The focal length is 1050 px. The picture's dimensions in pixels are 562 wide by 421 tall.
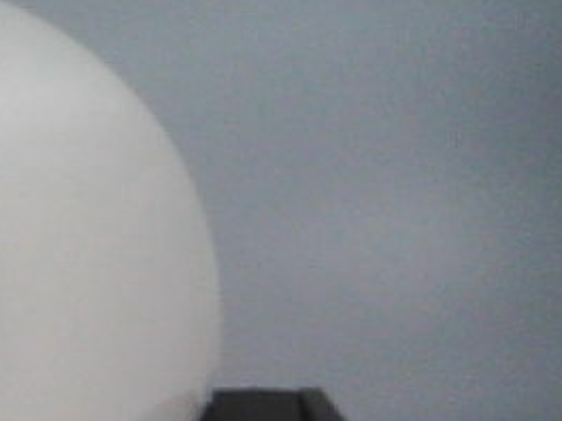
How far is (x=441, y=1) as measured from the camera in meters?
1.402

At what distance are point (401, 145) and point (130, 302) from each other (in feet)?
3.943

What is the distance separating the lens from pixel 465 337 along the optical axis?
3.905 feet

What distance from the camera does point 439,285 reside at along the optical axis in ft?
3.970

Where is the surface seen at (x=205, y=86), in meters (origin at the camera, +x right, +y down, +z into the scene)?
(-0.095, -0.158, 1.328)

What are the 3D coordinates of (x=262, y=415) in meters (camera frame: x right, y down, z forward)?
(-0.002, 0.021, 0.110)

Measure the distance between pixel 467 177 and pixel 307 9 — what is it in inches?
12.23

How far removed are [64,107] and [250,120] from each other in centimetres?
117.9

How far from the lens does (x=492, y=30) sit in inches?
54.32

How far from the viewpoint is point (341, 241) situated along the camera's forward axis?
123.2 centimetres

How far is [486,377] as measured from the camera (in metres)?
1.167

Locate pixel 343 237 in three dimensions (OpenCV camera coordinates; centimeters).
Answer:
(7.1, 3.1, 123.5)

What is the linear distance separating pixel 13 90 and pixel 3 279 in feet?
0.109

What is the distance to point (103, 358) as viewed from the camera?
9.7cm

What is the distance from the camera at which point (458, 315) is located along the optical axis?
1.197 m

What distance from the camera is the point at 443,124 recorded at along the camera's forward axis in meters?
1.310

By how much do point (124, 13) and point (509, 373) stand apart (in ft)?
2.159

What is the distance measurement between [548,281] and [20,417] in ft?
3.882
